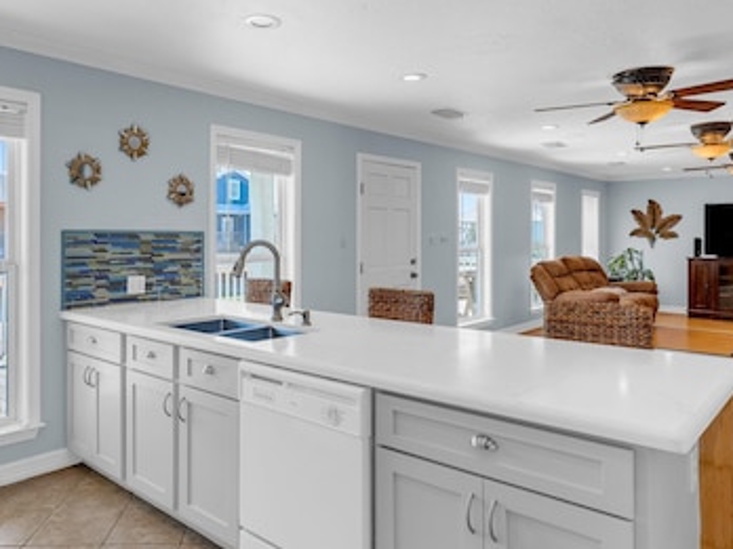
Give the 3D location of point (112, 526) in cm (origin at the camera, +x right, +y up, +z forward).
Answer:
(-116, -114, 275)

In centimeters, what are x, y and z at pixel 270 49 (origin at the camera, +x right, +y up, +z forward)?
(-55, 129, 329)

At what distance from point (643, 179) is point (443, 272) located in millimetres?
5581

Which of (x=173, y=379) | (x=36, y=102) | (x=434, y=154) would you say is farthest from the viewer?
(x=434, y=154)

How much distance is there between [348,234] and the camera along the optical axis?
17.4 ft

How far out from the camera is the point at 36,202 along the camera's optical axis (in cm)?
313

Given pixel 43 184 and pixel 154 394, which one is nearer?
pixel 154 394

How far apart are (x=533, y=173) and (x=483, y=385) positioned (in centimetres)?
712

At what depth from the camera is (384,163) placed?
5.68 meters

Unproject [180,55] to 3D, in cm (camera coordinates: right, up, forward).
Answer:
(-110, 129, 335)

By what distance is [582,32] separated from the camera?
312 cm

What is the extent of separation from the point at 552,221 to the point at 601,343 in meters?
6.78

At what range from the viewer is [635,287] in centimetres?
837

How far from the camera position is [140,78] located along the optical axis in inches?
140

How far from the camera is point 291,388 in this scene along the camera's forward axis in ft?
6.75

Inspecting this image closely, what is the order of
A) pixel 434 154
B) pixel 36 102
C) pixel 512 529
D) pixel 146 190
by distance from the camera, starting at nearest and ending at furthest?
pixel 512 529
pixel 36 102
pixel 146 190
pixel 434 154

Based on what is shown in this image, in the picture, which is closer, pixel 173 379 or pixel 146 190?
pixel 173 379

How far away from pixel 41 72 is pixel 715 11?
3424 millimetres

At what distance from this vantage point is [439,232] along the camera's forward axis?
653 centimetres

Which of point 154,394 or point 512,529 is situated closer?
point 512,529

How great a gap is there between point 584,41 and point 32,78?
3002mm

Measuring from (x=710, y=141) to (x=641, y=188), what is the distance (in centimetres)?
598

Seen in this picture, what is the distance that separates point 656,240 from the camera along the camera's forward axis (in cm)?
1047
